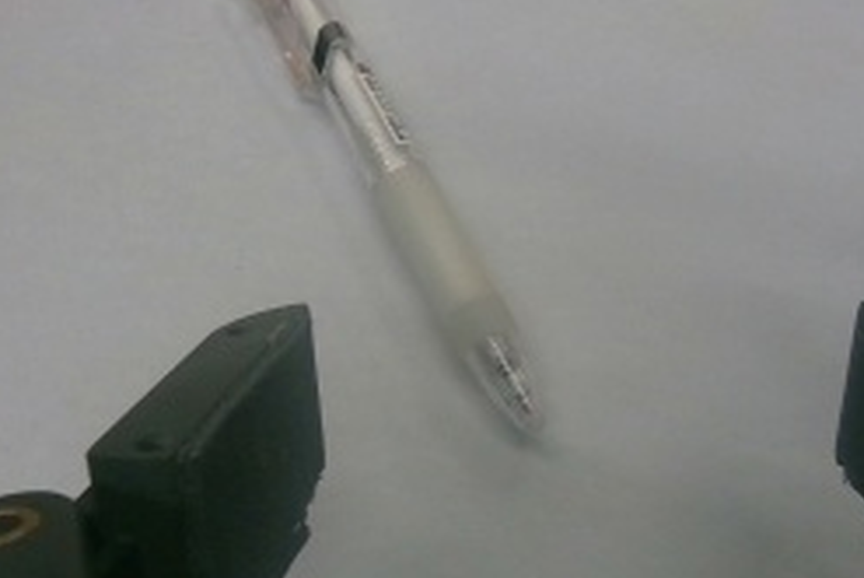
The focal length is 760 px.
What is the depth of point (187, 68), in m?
0.166
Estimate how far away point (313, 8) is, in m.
0.171
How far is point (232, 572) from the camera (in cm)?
7.5
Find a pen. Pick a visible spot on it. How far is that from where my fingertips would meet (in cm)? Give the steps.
Where the fingertips would meet: at (586, 415), depth: about 11.2 cm
Pen: at (334, 78), depth: about 16.0 cm
Forward = object depth - fingertip depth = 16.0 - 11.2 = 4.8 cm
Right of the fingertips: about -4.9 cm
Down from the fingertips: about -6.7 cm
Straight-line distance = sqrt(forward^2 + right^2 + down^2) = sqrt(4.8^2 + (-4.9)^2 + (-6.7)^2) = 9.6 cm
